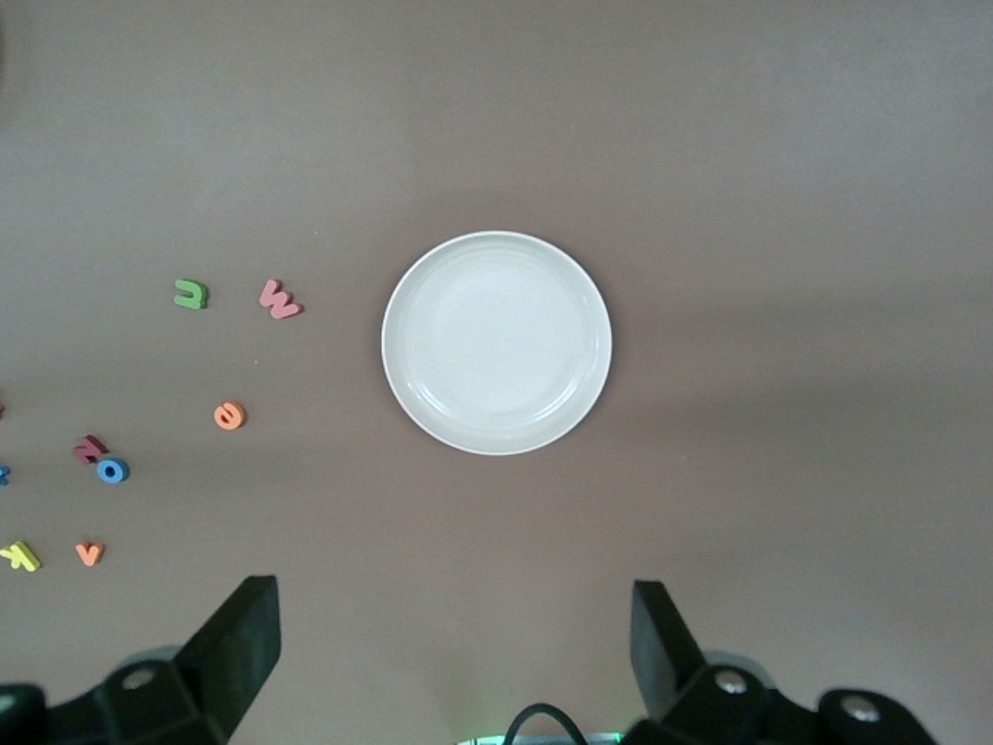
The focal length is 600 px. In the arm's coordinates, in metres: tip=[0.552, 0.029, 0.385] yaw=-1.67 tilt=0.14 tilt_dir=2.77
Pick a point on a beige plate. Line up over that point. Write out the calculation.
Beige plate: pixel (497, 342)
Going straight down, the gripper lands at: (499, 333)
Error right in the image: about -0.002 m
Error up in the image: about -0.007 m
Image right, in the arm's axes = (cos(yaw), sin(yaw)) = (cos(-1.67), sin(-1.67)) = (-0.099, -0.995)
Image up, in the arm's axes = (-sin(yaw), cos(yaw)) = (0.995, -0.099)
Move = error right * image right + error up * image up = -0.002 * (-0.099, -0.995) + (-0.007) * (0.995, -0.099) = (-0.007, 0.003) m
Target = tip + move = (0.552, 0.029) + (-0.007, 0.003) = (0.545, 0.032) m
Length of the move = sqrt((-0.007)^2 + 0.003^2) = 0.008 m
Lined up already (within 0.02 m)? 0.008 < 0.02, so yes
